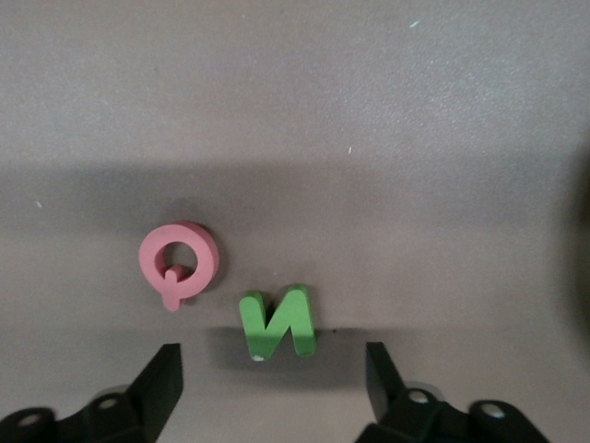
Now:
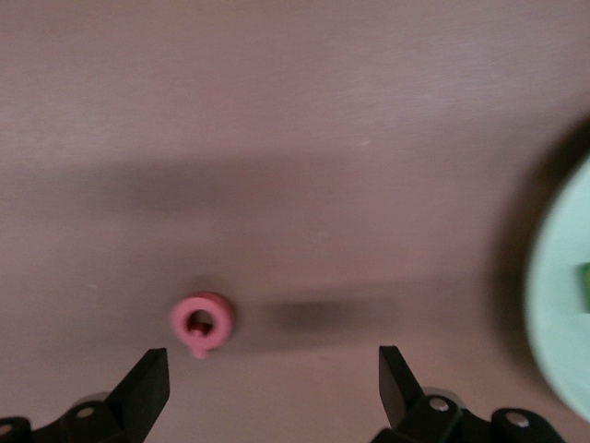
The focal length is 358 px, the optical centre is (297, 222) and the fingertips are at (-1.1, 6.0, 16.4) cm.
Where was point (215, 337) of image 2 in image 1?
[194, 283]
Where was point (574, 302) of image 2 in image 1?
out of view
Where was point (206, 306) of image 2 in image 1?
[187, 238]
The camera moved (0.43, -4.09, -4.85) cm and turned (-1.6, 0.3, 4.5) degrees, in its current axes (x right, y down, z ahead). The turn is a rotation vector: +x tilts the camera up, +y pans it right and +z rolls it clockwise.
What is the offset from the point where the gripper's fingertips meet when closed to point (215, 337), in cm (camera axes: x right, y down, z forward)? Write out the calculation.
Same point in image 1: (194, 283)
Lens distortion: small
Corrected for the turn = (194, 283) rotated by (1.6, -0.3, -4.5) degrees = (197, 281)
Shift in y = 281 - 337 = -56 px
Pixels from centre = 281 - 222 = 59 px
Depth = (focal length × move down - pixels from centre × move ahead) / shift = (358 × (-4.09) - 59 × (-4.85)) / (-56) = (-1464.22 - (-286.15)) / (-56) = -1178.07 / (-56) = 21.0 cm
Right of the camera = (x - centre x) × depth / focal length = (215 - 297) × 21.0 / 358 = -4.8 cm
Down from the camera = (y - centre y) × depth / focal length = (337 - 222) × 21.0 / 358 = 6.7 cm
Offset = (right, down, depth) - fingertips = (-4.8, 6.7, 21.0) - (-1.1, 6.0, 16.4) = (-3.7, 0.7, 4.6) cm
Would closing now pinch that exact spot? no
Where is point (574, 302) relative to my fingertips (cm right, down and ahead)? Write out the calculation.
Same point in image 1: out of view, so can't triangulate
Depth by eye ≈ 19.3 cm
Right of the camera ≈ 15.2 cm
Down from the camera ≈ 4.3 cm
Offset = (right, down, depth) - fingertips = (15.2, 4.3, 19.3) - (-1.1, 6.0, 16.4) = (16.3, -1.7, 2.9) cm
Would closing now pinch that exact spot? no
